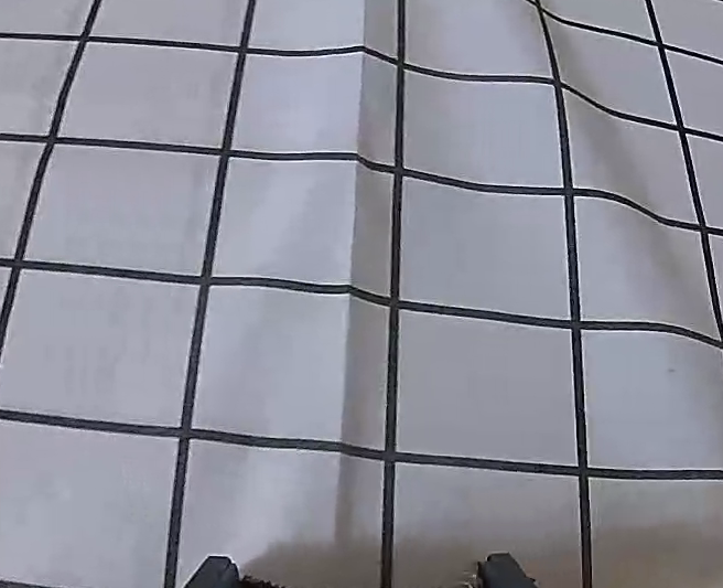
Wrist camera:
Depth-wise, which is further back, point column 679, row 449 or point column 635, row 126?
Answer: point column 635, row 126
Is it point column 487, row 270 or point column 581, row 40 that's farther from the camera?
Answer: point column 581, row 40
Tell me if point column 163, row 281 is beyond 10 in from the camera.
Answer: No
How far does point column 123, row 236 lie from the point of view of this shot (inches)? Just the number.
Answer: 7.8
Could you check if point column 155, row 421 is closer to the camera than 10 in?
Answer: Yes
